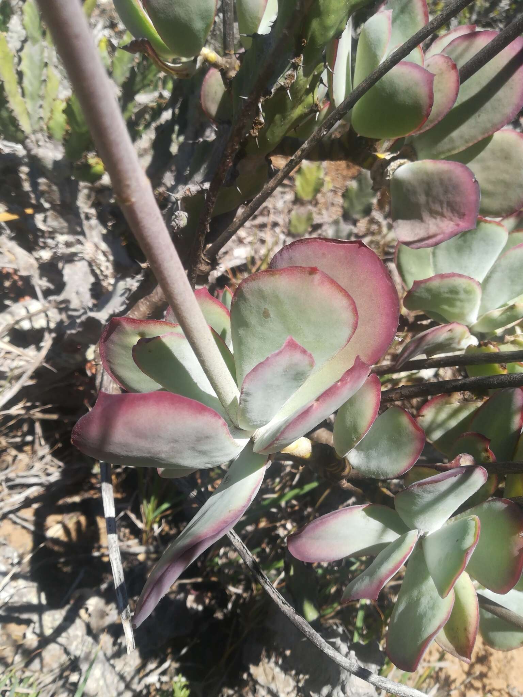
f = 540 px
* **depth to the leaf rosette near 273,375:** 22.1 cm
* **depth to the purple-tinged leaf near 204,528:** 22.6 cm
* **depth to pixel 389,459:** 28.5 cm
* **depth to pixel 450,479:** 25.5 cm
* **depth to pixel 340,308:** 22.8 cm
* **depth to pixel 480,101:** 32.6 cm
